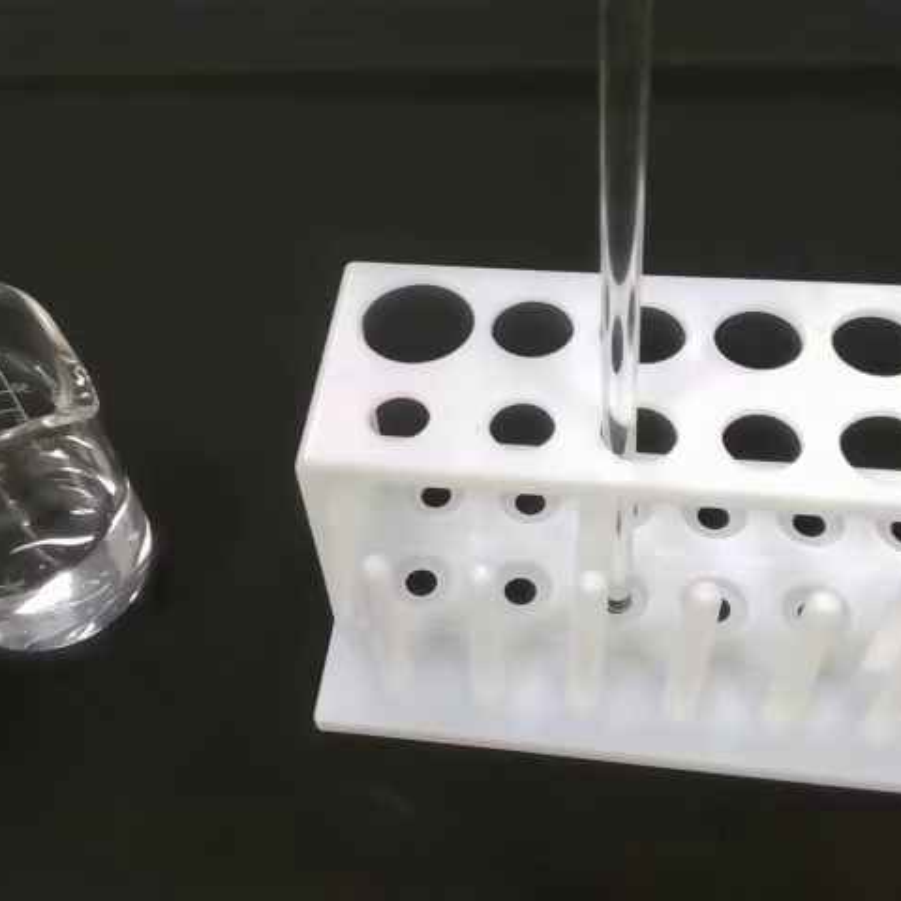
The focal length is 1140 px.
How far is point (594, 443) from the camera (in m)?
0.273
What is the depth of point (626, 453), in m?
0.269
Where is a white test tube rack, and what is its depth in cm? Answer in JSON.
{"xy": [699, 545], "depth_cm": 35.1}
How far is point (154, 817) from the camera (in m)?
0.317
